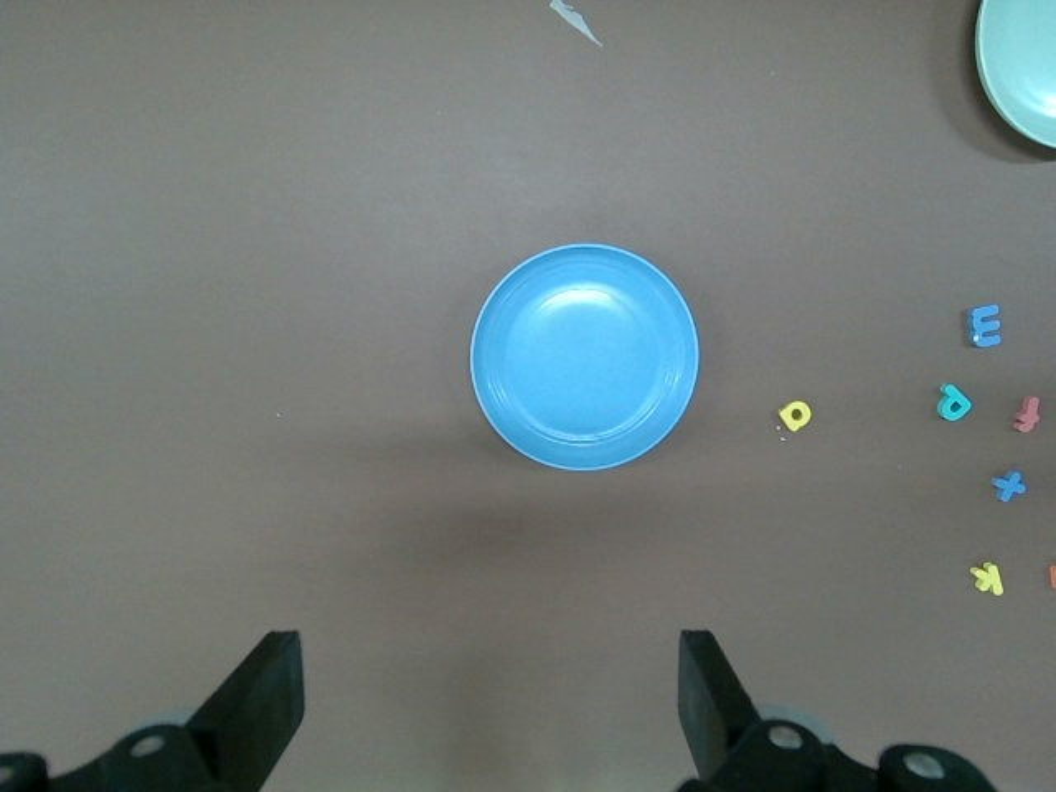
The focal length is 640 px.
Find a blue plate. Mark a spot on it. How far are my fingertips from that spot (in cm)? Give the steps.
Where the fingertips would meet: pixel (493, 645), depth ≈ 16.4 cm
Blue plate: pixel (584, 353), depth ≈ 57.0 cm
Forward = object depth - fingertip depth = 57.0 - 16.4 = 40.6 cm
Right of the fingertips ≈ 5.6 cm
Down from the fingertips ≈ -10.6 cm
Straight-line distance = √(forward² + right² + down²) = √(40.6² + 5.6² + (-10.6)²) = 42.3 cm
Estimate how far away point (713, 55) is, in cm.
53.5
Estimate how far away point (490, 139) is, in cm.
54.5
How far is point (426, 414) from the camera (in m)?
0.59
